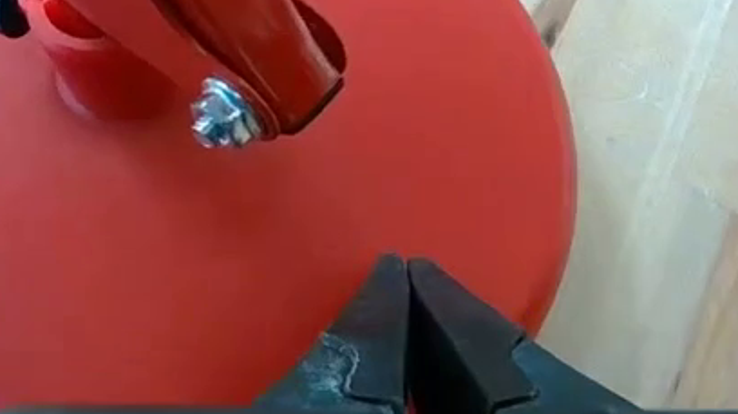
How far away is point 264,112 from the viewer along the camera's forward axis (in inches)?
3.11

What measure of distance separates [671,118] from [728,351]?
0.178 ft

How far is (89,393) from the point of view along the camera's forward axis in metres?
0.10

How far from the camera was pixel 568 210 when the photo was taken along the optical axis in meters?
0.12

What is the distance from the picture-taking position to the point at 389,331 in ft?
0.25

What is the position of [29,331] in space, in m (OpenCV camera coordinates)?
(-0.057, 0.021, 0.097)

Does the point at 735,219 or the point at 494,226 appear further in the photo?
the point at 735,219

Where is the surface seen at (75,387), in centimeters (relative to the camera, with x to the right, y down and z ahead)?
(-4.8, 3.0, 9.5)

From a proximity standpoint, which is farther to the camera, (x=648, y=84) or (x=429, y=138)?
(x=648, y=84)

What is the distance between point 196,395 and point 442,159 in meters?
0.06

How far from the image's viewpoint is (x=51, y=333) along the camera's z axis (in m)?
0.10

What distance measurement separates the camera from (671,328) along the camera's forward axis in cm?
12.7

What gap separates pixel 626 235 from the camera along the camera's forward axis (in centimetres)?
13.3

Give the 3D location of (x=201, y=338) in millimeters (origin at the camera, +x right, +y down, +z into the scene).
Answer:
(-29, 22, 100)

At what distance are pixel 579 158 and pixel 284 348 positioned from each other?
0.262 ft

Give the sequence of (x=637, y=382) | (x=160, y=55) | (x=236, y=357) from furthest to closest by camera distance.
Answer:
(x=637, y=382), (x=236, y=357), (x=160, y=55)

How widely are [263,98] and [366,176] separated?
3.8 centimetres

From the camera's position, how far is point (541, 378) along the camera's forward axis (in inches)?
2.52

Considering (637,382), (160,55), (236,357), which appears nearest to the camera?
(160,55)

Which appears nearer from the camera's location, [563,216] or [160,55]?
[160,55]

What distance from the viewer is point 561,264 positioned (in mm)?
114

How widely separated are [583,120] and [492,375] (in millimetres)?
90

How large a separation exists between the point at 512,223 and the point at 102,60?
0.08m
